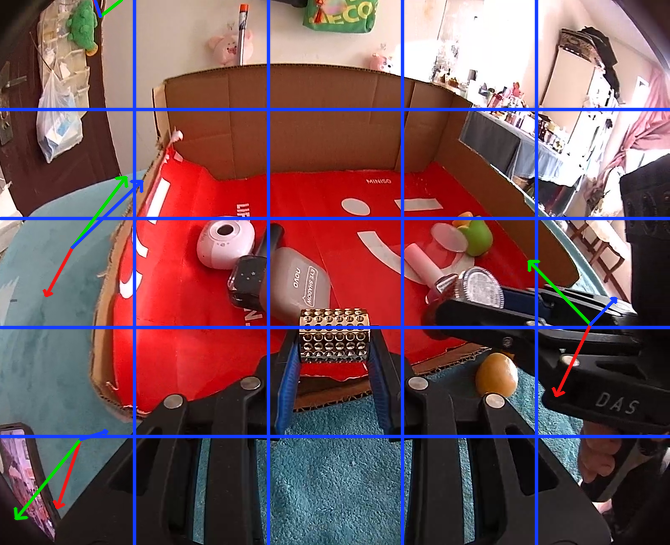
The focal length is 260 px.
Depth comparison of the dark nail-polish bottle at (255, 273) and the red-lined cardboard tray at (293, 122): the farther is the red-lined cardboard tray.
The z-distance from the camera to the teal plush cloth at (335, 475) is twelve centimetres.
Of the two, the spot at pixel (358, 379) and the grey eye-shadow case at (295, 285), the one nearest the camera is the spot at pixel (358, 379).
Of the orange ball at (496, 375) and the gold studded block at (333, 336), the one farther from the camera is the orange ball.
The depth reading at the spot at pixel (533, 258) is twenty-two centimetres.
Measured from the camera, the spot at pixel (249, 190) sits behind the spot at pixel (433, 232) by six centimetres.
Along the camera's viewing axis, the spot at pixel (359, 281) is twenty-one centimetres out.
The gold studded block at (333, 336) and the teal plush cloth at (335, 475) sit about nine centimetres from each other.
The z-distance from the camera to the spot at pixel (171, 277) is sixteen centimetres.
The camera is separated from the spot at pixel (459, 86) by one hundred sixteen centimetres.
